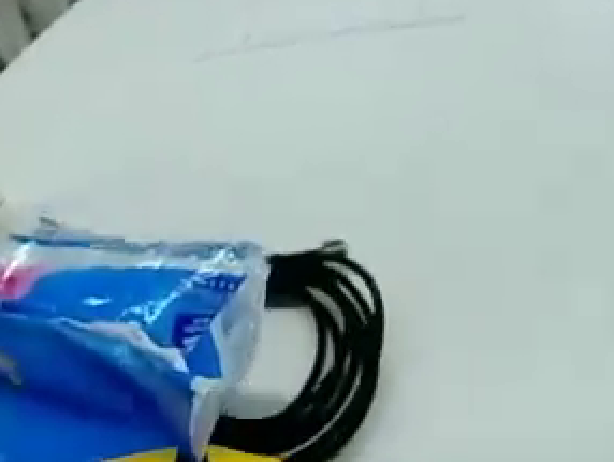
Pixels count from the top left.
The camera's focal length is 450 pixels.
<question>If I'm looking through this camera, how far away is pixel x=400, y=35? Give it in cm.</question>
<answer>41.7 cm</answer>
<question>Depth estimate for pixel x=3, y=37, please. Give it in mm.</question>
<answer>2641 mm</answer>
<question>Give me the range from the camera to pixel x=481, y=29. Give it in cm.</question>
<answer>40.1 cm</answer>
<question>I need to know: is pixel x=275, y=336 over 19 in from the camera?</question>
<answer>nope</answer>
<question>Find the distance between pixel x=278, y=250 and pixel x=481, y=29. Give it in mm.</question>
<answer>321 mm</answer>
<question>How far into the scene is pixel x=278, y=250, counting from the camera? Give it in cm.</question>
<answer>26.0 cm</answer>
